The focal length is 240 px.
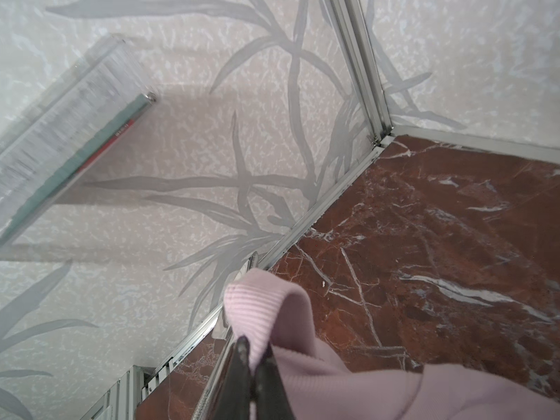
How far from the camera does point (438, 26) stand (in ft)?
1.139

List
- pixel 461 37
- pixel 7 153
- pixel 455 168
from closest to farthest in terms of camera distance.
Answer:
pixel 7 153, pixel 461 37, pixel 455 168

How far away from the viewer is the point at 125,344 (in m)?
0.451

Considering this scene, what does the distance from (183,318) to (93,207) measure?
11.54 inches

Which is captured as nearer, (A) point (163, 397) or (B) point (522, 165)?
(B) point (522, 165)

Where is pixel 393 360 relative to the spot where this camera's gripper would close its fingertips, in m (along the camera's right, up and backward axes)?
(0.140, -0.109, -0.195)

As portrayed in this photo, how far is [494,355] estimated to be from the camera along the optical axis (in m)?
0.256

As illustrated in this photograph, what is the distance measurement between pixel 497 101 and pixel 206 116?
41.1 centimetres

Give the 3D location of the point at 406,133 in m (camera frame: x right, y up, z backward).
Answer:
(0.239, 0.138, -0.496)

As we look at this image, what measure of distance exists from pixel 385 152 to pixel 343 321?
0.988 feet

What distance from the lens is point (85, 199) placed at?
1.060 ft

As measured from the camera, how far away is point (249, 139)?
1.384 ft

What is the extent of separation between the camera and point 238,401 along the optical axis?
6.1cm

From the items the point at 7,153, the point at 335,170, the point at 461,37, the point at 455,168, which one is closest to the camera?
the point at 7,153

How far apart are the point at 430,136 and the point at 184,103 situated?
1.386ft

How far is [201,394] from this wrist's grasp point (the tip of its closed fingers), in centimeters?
37.6

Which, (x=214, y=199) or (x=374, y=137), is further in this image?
(x=374, y=137)

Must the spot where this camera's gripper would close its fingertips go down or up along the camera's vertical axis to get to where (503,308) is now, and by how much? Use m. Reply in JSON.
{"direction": "down", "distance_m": 0.043}

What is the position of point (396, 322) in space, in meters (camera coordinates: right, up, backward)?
(0.138, -0.128, -0.308)

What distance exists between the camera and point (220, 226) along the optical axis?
0.461m

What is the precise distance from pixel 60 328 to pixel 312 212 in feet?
1.680

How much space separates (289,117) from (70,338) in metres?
0.560

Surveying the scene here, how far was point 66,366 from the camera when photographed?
0.405 m

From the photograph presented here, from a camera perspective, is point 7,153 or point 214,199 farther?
point 214,199

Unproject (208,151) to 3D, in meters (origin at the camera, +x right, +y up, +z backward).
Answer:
(-0.125, 0.094, -0.391)

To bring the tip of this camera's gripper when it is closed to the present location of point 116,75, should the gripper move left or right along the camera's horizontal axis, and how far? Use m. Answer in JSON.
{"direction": "left", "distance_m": 0.202}

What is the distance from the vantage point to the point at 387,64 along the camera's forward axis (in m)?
0.440
